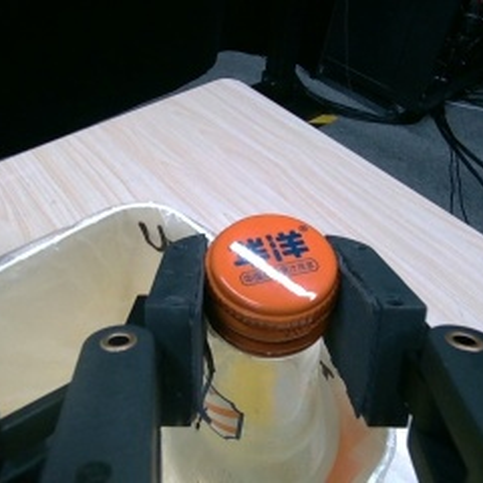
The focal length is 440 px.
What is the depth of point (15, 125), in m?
1.16
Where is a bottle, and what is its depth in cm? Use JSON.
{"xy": [264, 359], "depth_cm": 8.9}
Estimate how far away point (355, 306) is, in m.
0.08
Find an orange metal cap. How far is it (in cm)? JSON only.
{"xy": [272, 276], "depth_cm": 8.5}
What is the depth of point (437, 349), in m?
0.07
